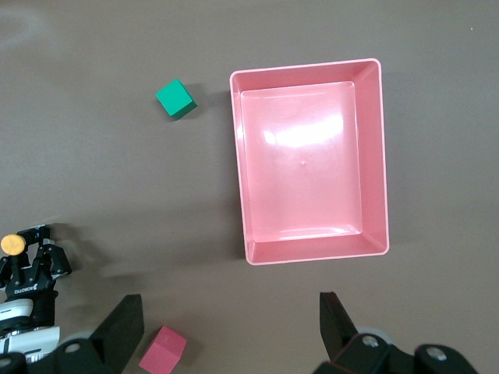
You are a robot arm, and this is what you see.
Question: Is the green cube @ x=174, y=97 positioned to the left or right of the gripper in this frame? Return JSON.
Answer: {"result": "left"}

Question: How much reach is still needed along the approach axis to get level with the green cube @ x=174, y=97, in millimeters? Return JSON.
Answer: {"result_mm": 392}

